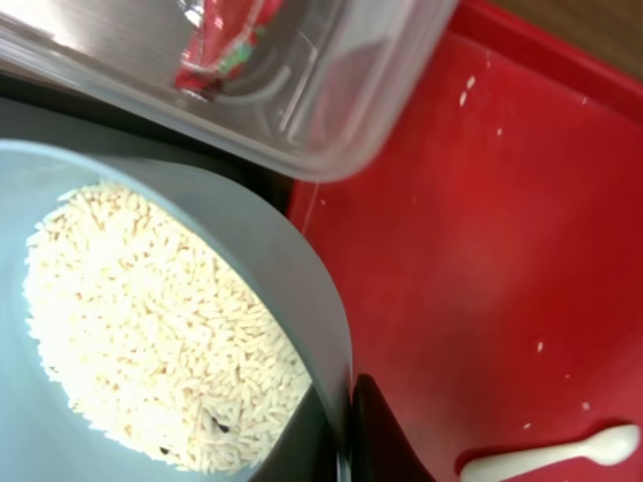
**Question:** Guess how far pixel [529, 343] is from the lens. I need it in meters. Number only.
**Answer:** 0.283

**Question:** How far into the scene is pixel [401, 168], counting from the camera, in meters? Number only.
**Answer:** 0.235

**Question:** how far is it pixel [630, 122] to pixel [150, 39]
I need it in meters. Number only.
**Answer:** 0.282

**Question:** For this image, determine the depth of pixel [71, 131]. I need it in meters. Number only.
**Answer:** 0.193

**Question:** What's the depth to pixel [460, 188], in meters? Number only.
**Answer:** 0.246

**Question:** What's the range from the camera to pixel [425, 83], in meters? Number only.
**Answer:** 0.227

